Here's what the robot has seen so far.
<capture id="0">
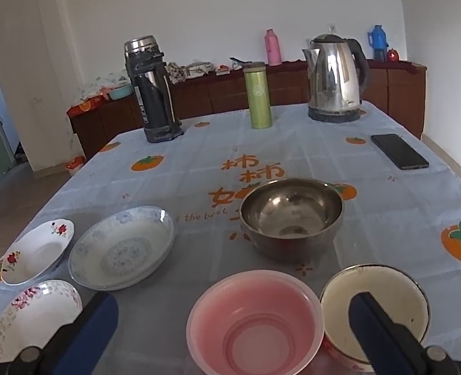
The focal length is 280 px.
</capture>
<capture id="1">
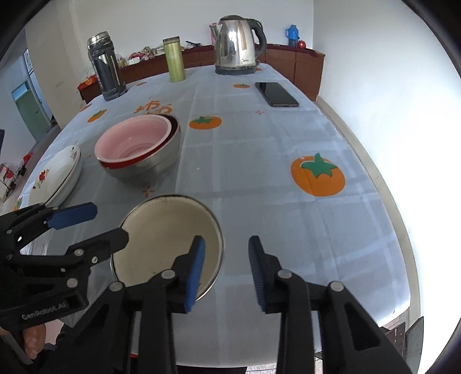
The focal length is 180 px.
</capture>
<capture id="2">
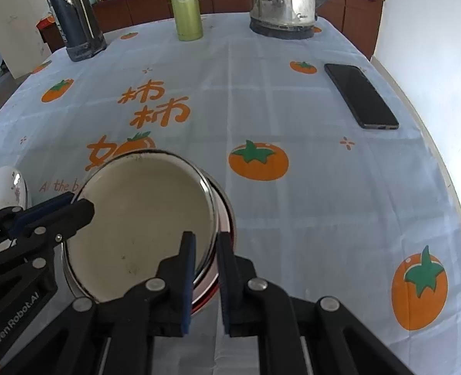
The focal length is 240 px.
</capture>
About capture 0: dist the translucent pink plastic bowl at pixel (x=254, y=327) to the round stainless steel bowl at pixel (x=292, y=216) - 0.16 m
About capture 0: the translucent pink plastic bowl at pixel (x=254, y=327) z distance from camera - 0.25 m
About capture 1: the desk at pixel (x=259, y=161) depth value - 0.25 m
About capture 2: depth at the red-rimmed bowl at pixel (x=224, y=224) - 0.13 m
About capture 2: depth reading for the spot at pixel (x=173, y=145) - 0.27 m
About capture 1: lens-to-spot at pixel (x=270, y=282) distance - 0.08 m
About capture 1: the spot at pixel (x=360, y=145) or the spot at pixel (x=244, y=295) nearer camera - the spot at pixel (x=244, y=295)
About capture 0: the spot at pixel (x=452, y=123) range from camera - 1.68 m
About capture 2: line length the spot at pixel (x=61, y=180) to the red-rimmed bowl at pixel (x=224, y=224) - 0.24 m
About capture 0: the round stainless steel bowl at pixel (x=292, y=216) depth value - 0.37 m
